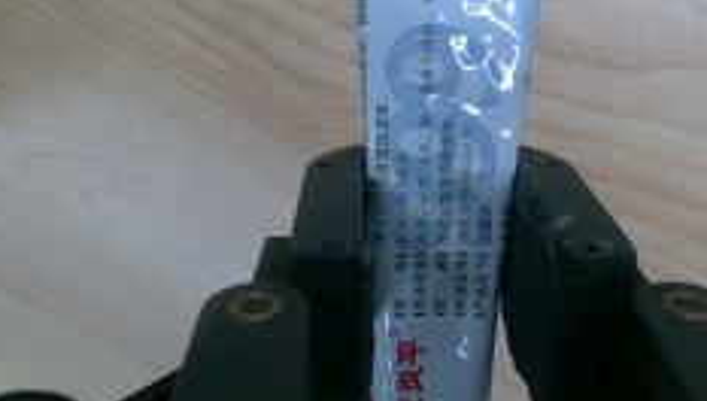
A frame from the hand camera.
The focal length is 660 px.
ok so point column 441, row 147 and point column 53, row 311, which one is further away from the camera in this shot Point column 53, row 311
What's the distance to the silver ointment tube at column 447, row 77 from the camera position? About 8.4 centimeters
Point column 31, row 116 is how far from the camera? About 19.7 centimeters
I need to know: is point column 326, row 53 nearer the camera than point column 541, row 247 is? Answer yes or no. No
